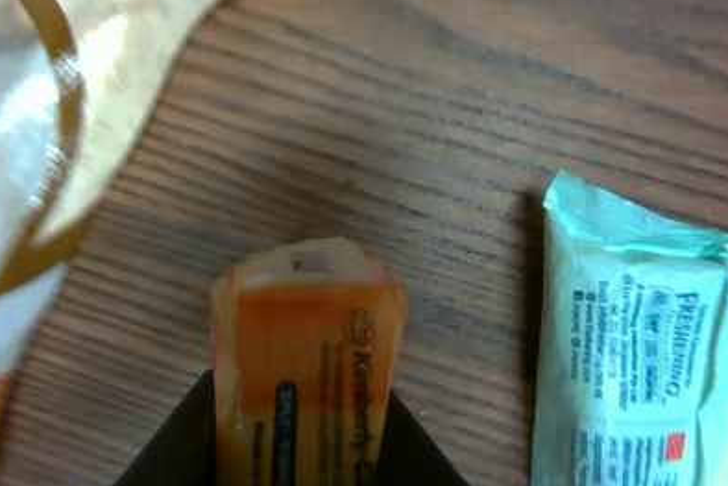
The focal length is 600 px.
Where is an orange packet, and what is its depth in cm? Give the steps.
Position in the image: (307, 303)
Opposite edges: (215, 377), (390, 377)
Span in the image = 390 − 215 = 175 px
Physical span ≈ 2.1 cm
Distance = focal length × physical span / span in the image = 600 × 2.1 / 175 = 7.2 cm
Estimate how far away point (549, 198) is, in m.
0.124
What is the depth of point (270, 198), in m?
0.142
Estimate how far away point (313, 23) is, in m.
0.144
